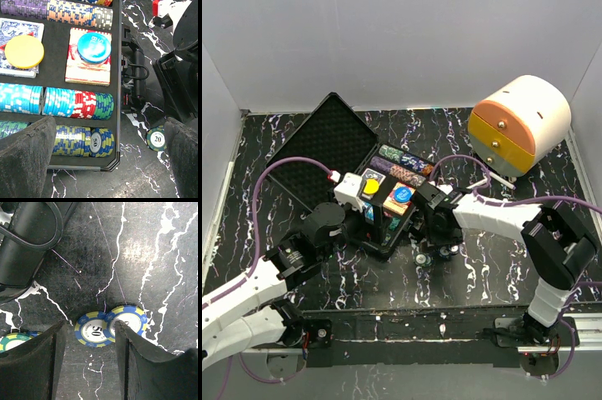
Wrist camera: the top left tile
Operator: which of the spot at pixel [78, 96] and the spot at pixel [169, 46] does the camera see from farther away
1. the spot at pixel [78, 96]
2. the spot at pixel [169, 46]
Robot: 2
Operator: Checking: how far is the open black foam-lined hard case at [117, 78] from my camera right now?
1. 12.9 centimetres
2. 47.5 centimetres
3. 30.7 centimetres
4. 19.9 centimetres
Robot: 3
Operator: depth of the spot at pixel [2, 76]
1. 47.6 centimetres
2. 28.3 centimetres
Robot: 2
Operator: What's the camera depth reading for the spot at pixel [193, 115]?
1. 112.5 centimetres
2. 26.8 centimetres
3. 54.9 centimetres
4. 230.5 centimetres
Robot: 2
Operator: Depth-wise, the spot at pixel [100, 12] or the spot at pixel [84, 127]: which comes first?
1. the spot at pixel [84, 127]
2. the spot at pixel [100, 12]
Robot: 1
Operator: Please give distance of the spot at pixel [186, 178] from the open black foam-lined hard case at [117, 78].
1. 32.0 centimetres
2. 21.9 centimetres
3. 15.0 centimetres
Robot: 2
